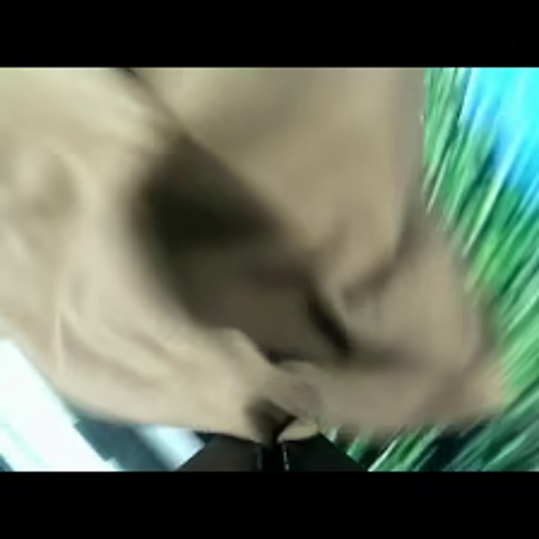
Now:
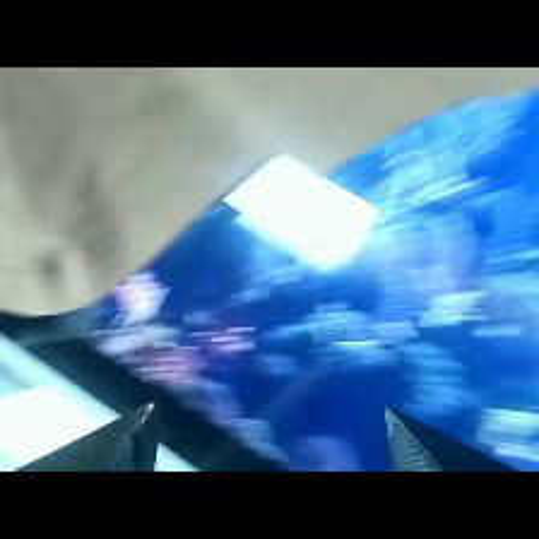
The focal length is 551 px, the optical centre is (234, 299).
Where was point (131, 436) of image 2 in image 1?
on the gripper
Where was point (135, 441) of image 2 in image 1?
on the gripper
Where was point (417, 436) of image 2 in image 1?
on the gripper
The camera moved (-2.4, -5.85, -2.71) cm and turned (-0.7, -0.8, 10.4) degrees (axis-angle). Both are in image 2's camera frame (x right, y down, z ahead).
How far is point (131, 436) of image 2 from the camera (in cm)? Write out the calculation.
In image 1: it moves with the camera, so can't triangulate
Depth by eye ≈ 16.4 cm
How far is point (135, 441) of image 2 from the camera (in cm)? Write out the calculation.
In image 1: it moves with the camera, so can't triangulate
Depth by eye ≈ 16.8 cm
